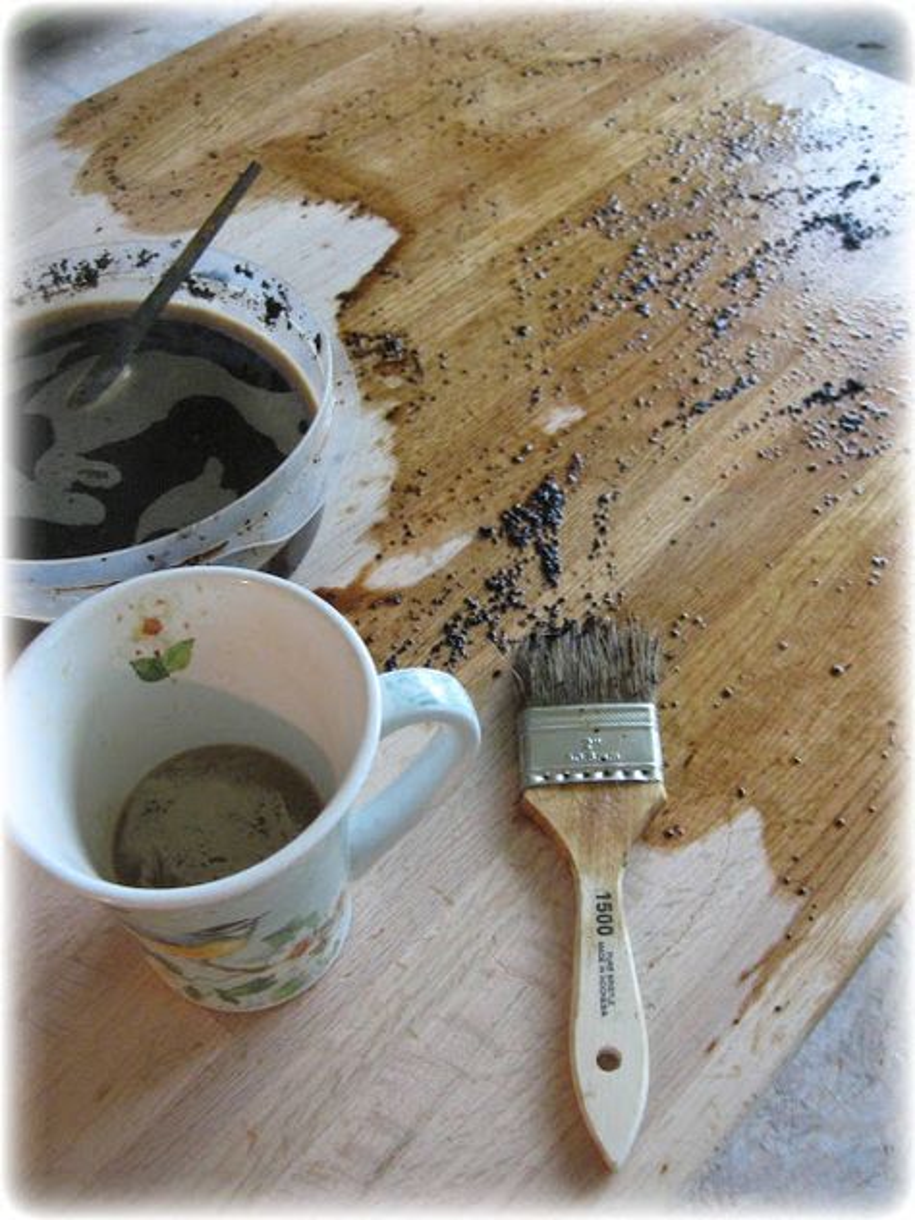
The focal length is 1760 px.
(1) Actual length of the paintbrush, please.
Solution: 187 millimeters
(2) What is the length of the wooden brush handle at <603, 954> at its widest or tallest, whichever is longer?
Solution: 123 millimeters
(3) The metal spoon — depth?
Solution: 652 millimeters
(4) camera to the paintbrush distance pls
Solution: 591 millimeters
